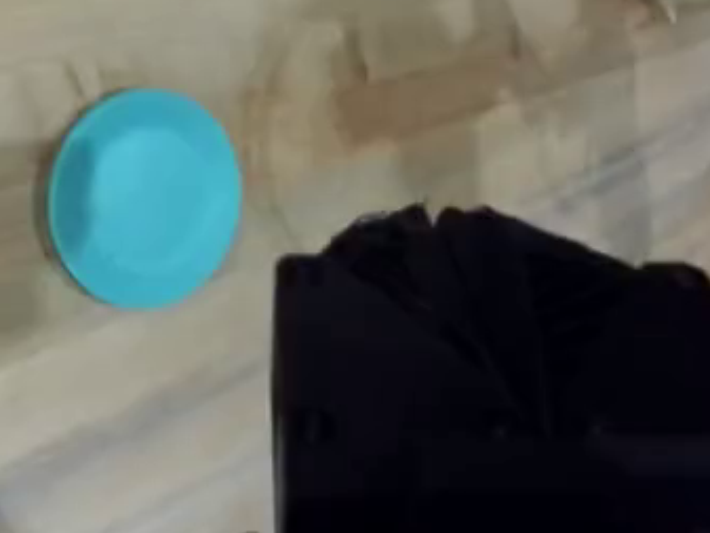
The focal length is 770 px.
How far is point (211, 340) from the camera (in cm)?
43.9
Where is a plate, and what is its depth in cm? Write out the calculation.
Location: (144, 182)
Opposite edges: (137, 309), (152, 90)
Size in the image = √((152 - 137)² + (309 - 90)²) = 220 px
Actual size ≈ 11.4 cm
Depth = focal length · actual size / size in the image = 770 · 11.4 / 220 = 39.9 cm
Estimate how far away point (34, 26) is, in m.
0.36
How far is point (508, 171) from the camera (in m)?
0.62
